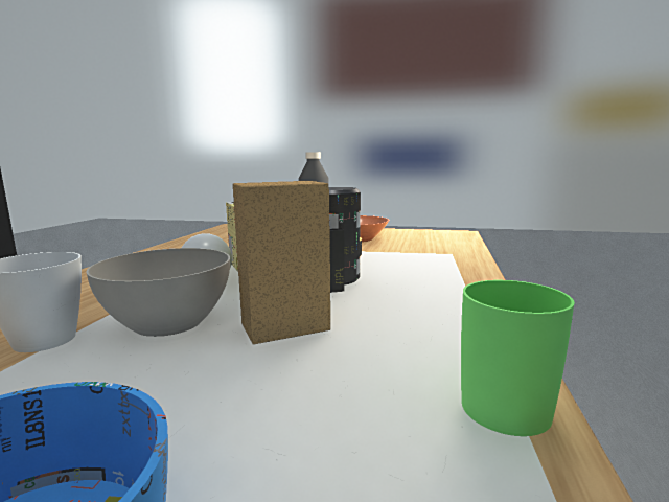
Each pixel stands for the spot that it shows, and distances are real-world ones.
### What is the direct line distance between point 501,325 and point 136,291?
11.0 in

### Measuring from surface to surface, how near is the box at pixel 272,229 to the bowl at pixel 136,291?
0.4 in

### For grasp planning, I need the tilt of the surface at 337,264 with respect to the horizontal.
90 deg

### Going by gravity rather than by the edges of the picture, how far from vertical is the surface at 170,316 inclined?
31 deg

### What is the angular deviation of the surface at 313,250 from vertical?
0 deg

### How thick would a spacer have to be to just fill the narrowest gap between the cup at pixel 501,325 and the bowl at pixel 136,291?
8.7 in

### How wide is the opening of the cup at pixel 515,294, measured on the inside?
2.3 in

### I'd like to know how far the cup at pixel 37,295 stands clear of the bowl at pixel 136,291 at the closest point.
0.2 in

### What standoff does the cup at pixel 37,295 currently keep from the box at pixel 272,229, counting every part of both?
5.5 in

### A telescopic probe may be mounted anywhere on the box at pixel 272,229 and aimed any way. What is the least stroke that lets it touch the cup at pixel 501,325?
5.5 in

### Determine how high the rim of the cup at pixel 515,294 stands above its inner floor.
3.0 in

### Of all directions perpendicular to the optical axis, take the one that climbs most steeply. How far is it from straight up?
13 deg

